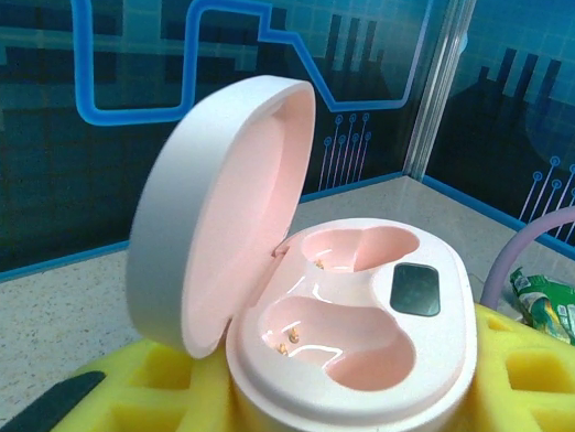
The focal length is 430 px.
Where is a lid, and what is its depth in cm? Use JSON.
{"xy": [223, 148], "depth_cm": 5.5}
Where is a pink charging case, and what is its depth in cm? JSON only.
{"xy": [343, 321], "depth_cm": 7.2}
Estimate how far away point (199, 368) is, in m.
0.06
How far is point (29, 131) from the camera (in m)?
0.42
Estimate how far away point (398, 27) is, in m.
0.77
